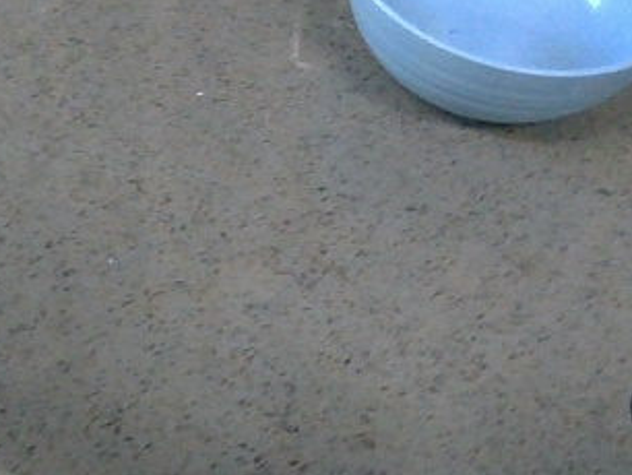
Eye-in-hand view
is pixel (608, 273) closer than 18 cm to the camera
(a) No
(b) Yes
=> (a)
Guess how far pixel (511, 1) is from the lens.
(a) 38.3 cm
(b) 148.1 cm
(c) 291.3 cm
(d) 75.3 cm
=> (a)
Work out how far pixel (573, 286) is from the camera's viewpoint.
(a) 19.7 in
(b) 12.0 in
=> (b)
